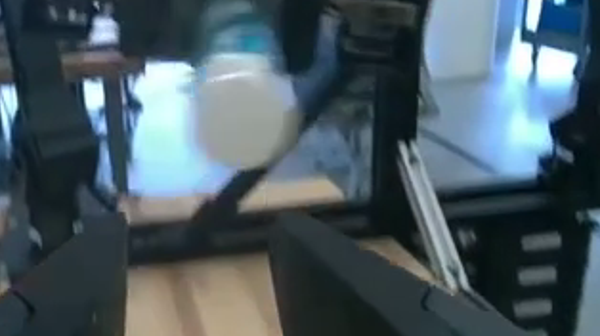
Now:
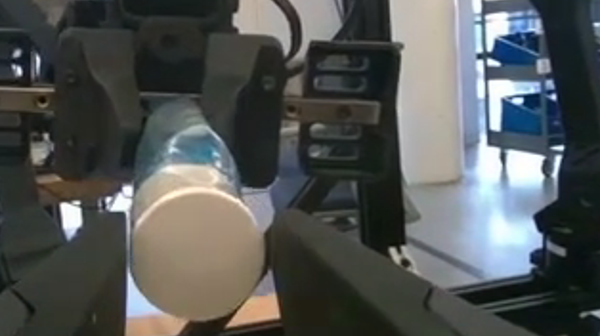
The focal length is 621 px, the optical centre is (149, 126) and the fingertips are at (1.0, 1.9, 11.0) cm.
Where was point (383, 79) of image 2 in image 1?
out of view
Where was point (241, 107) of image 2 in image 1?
[288, 3]
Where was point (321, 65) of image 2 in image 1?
out of view
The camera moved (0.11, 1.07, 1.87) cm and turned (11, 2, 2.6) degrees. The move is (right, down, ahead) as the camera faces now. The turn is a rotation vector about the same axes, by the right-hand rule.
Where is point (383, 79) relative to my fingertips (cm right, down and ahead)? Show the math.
Same point in image 1: out of view, so can't triangulate
Estimated depth ≈ 25.7 cm
Right of the camera = (x - centre x) * depth / focal length = (383 - 149) * 25.7 / 621 = 9.7 cm
Down from the camera = (y - centre y) * depth / focal length = (79 - 126) * 25.7 / 621 = -1.9 cm
Offset = (right, down, depth) - fingertips = (9.7, -1.9, 25.7) - (1.0, 1.9, 11.0) = (8.7, -3.8, 14.7) cm
Between the fingers? no
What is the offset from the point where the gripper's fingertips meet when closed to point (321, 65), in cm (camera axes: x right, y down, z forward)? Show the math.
Same point in image 1: out of view, so can't triangulate
Estimated depth ≈ 25.7 cm
Right of the camera = (x - centre x) * depth / focal length = (321 - 149) * 25.7 / 621 = 7.1 cm
Down from the camera = (y - centre y) * depth / focal length = (65 - 126) * 25.7 / 621 = -2.5 cm
Offset = (right, down, depth) - fingertips = (7.1, -2.5, 25.7) - (1.0, 1.9, 11.0) = (6.1, -4.4, 14.7) cm
Between the fingers? no
